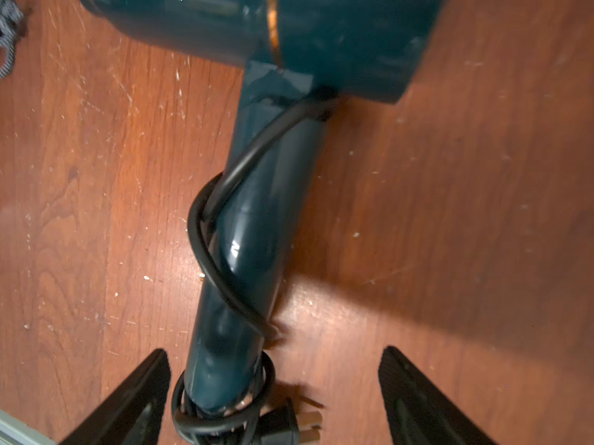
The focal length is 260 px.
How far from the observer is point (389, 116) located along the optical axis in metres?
0.12

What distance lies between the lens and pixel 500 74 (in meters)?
0.11

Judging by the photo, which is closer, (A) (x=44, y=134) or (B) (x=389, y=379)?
(B) (x=389, y=379)

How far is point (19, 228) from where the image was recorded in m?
0.17

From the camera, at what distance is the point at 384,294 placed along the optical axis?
133mm

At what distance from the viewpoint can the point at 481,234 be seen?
12.2 centimetres

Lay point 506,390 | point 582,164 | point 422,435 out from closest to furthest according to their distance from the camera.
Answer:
1. point 422,435
2. point 582,164
3. point 506,390

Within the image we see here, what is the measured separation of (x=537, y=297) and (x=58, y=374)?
301 millimetres

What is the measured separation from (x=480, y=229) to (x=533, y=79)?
0.190 ft

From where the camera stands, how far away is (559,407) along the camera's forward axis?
5.13 inches

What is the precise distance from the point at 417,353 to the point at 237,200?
0.12 meters

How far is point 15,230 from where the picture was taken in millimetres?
168

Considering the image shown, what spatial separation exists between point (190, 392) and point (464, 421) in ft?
0.33

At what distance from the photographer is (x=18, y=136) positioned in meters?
0.15

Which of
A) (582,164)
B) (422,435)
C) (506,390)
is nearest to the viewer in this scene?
(422,435)

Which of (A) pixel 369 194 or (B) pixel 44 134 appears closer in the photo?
(A) pixel 369 194

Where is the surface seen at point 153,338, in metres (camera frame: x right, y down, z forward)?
(-0.093, 0.070, 0.164)

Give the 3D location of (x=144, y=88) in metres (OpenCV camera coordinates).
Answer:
(-0.083, -0.068, 0.134)

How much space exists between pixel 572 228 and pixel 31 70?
0.944 feet

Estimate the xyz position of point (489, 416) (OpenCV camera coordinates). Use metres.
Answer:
(0.091, 0.087, 0.136)

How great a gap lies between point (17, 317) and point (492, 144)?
0.32m

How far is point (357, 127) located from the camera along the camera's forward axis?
0.397 ft
